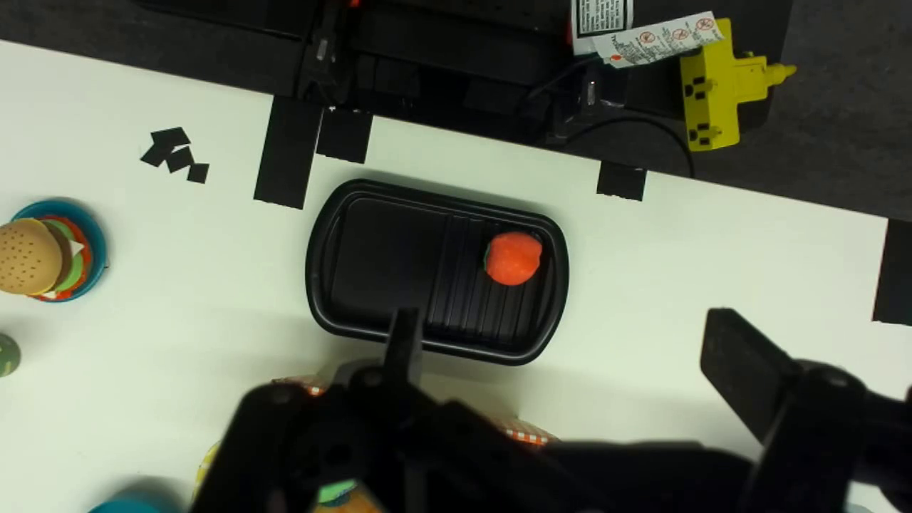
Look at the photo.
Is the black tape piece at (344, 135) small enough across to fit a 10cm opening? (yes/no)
Yes.

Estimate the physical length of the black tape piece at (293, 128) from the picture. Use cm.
10.7cm.

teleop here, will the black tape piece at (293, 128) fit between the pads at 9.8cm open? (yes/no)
Yes.

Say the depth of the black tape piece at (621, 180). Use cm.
54.2cm.

